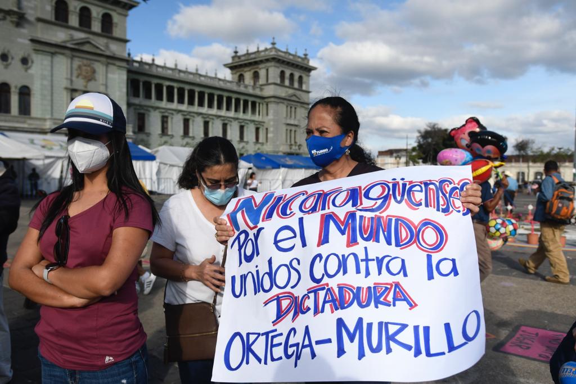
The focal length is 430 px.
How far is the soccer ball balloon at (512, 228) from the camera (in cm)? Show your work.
Endpoints: (510, 218), (514, 237)
Physical size ~ 32.8 cm
Apparent size = sqrt((514 - 510)**2 + (237 - 218)**2) = 19 px
Distance = focal length * physical size / apparent size = 430 * 32.8 / 19 = 742.3 cm
